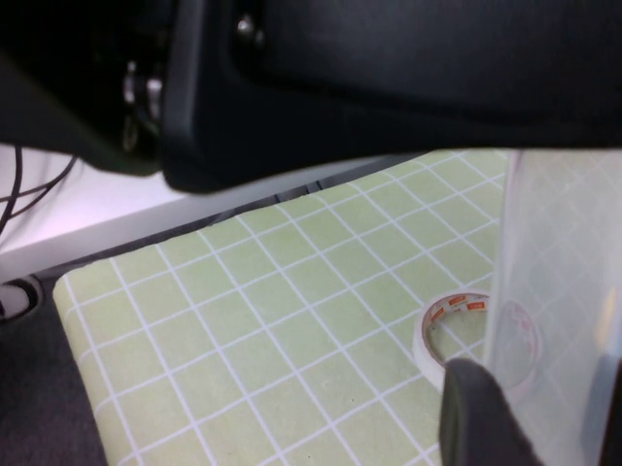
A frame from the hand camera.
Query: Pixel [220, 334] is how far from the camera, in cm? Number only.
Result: 46.8
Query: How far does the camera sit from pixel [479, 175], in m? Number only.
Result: 0.616
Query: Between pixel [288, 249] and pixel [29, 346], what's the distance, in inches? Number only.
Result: 42.9
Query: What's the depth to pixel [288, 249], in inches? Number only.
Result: 21.2
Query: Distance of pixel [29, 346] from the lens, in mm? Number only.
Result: 1394
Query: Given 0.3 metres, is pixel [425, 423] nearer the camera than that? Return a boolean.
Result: false
